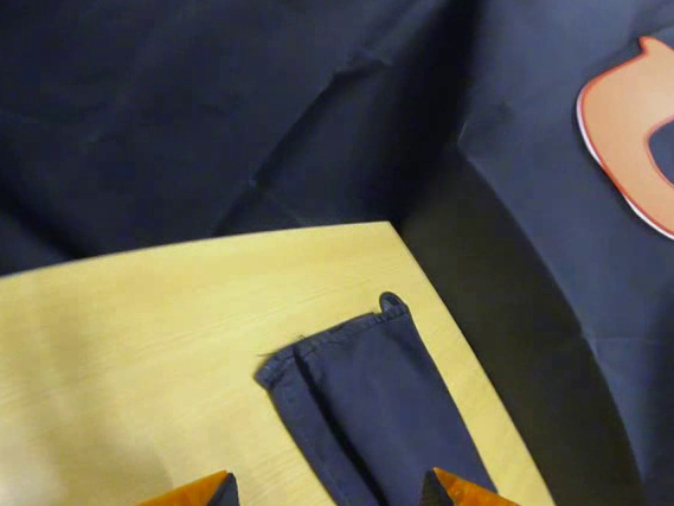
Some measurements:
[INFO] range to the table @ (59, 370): 19 centimeters.
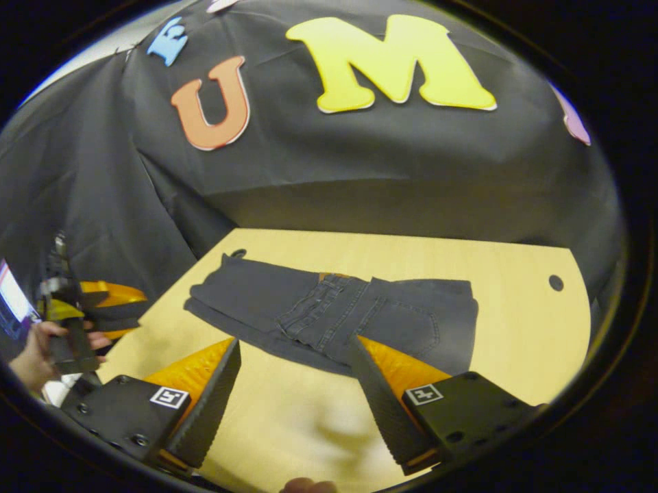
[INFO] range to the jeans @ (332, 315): 33 centimeters.
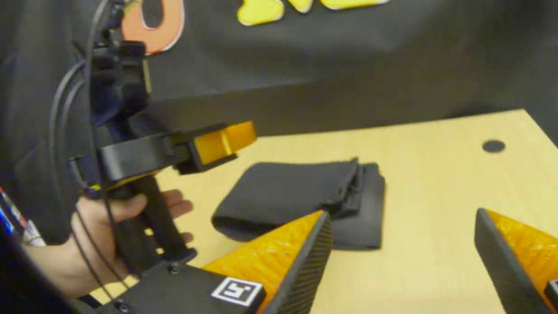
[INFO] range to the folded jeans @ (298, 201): 47 centimeters.
